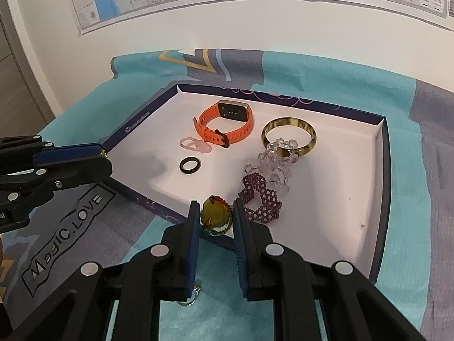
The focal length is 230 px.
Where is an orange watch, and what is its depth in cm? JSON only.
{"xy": [232, 110], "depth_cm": 28.2}
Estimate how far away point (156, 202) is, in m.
0.18
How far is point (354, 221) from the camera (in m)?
0.16
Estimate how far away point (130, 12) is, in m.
0.45
